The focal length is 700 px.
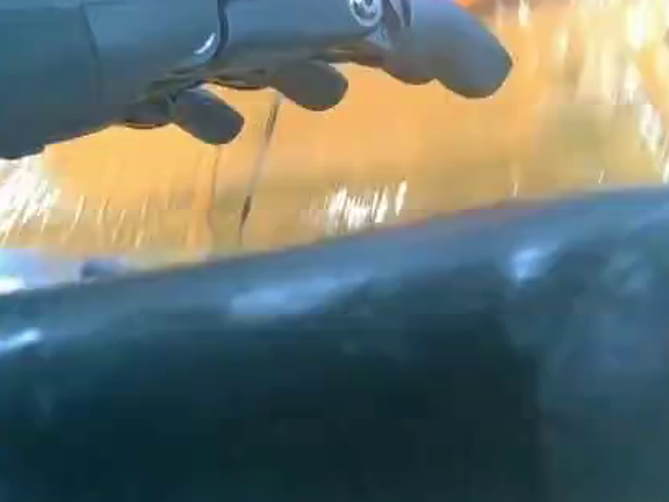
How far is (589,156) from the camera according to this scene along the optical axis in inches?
9.32

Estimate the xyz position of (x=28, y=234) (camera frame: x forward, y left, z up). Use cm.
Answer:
(28.3, 12.3, 0.6)

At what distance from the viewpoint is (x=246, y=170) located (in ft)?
0.913

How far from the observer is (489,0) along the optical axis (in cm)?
32.6

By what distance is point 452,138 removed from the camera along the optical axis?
10.31 inches

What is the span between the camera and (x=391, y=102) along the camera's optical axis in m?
0.288

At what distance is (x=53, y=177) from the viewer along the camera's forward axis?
310 mm

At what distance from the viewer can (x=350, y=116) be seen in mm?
288

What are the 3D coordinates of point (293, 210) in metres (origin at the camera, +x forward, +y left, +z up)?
(0.252, 0.014, 0.015)

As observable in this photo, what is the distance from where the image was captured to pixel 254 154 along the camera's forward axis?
0.934 ft

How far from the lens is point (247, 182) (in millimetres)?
272

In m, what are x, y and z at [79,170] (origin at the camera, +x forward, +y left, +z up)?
(0.309, 0.112, 0.035)
